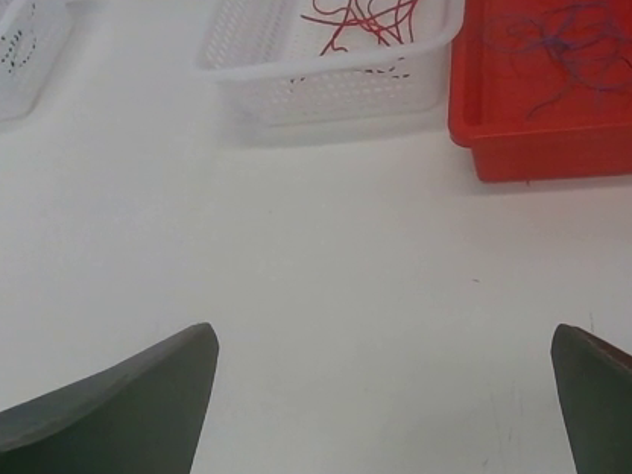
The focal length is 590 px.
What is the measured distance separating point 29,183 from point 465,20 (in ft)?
1.720

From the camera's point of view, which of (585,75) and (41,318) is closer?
(585,75)

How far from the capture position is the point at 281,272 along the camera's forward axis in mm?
531

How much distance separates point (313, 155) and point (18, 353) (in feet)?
1.098

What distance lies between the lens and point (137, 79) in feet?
2.573

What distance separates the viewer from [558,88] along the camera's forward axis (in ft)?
1.796

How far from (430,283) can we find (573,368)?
1.158 feet

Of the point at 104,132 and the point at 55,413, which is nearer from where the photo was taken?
the point at 55,413

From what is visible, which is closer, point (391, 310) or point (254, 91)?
point (391, 310)

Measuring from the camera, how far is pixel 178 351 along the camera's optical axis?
0.419 ft

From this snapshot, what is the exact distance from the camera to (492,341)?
42.9 centimetres

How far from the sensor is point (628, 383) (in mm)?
95

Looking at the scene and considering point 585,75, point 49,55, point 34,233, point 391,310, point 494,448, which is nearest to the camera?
point 494,448

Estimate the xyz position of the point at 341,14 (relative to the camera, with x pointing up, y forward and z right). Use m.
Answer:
(0.263, 0.715, 0.031)

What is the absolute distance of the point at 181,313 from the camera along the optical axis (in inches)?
21.36

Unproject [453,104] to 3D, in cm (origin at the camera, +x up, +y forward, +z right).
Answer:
(10.7, 47.4, 11.1)

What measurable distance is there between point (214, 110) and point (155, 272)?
216 mm

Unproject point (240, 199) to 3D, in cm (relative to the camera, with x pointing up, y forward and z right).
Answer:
(3.6, 60.1, -7.3)

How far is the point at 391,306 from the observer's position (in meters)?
0.475

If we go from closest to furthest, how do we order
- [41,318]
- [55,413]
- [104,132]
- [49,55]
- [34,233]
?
[55,413] → [41,318] → [34,233] → [104,132] → [49,55]

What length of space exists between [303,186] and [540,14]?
31.4cm

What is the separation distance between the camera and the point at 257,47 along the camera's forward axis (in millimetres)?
680

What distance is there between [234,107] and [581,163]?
38.8 centimetres
